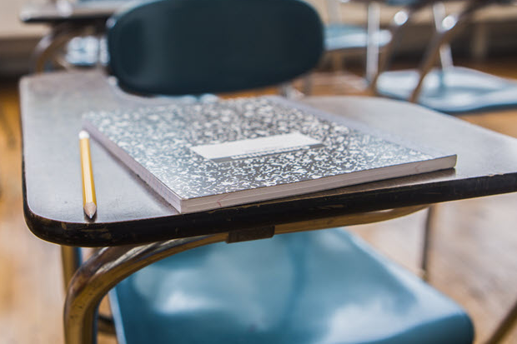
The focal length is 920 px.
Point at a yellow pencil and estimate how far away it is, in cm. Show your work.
Position in the image: (87, 176)
Endpoints: (83, 130), (91, 217)
Size in pixels = √((91 - 83)² + (217 - 130)²) = 87 px
Real size ≈ 6.8 cm
Depth = focal length · real size / size in pixels = 920 · 6.8 / 87 = 71.9 cm
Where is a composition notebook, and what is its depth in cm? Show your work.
Position in the image: (251, 152)
Endpoints: (88, 132), (454, 159)
Size in pixels = √((454 - 88)² + (159 - 132)²) = 367 px
Real size ≈ 30.3 cm
Depth = focal length · real size / size in pixels = 920 · 30.3 / 367 = 76.0 cm
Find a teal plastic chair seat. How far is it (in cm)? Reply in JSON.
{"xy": [464, 90], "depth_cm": 194.1}
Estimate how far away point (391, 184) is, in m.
0.723
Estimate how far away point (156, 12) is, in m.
1.266
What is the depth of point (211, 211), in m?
0.693
